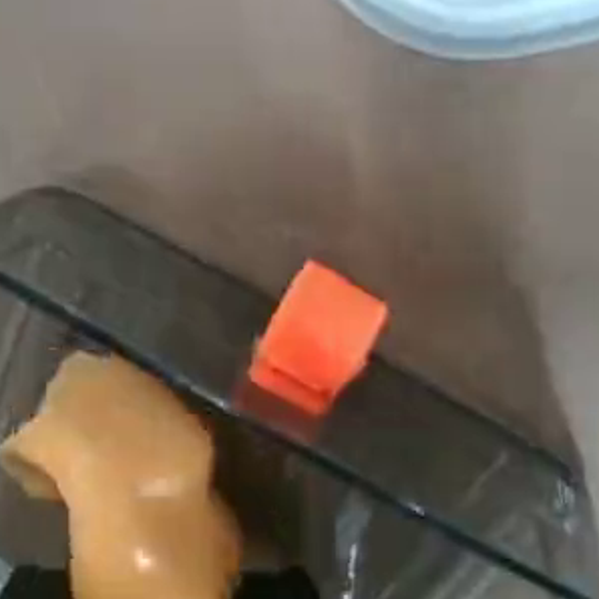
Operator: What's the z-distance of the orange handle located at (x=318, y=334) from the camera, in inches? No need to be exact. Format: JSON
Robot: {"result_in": 4}
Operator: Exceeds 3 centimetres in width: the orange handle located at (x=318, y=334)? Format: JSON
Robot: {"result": false}
